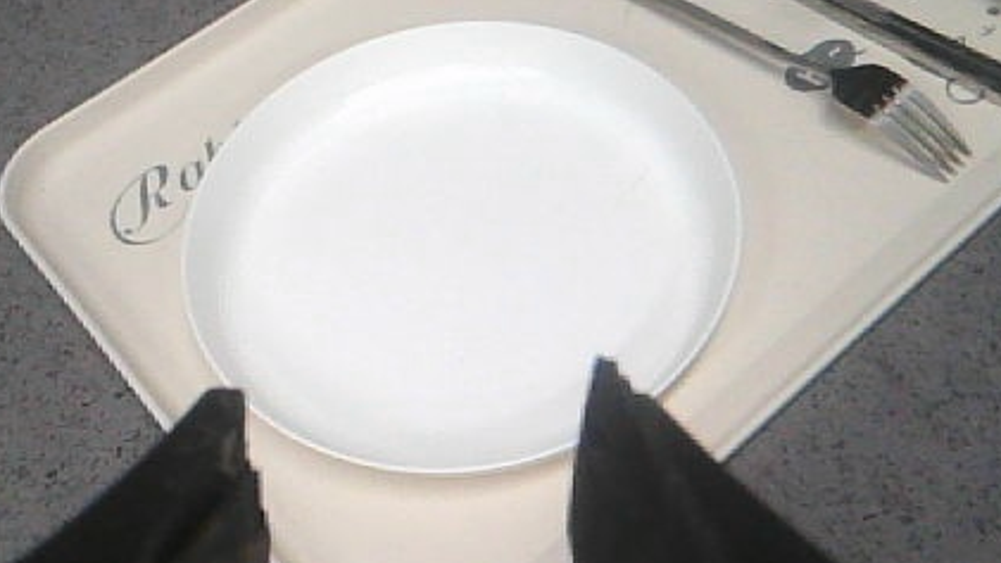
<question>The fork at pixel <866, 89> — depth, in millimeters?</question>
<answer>around 403 mm</answer>
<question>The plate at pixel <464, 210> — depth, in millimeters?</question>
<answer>around 406 mm</answer>
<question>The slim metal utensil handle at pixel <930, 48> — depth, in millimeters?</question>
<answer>around 424 mm</answer>
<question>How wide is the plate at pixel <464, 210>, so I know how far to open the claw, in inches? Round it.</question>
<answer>around 7 in</answer>
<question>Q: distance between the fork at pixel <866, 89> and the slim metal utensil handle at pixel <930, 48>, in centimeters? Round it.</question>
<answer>around 4 cm</answer>
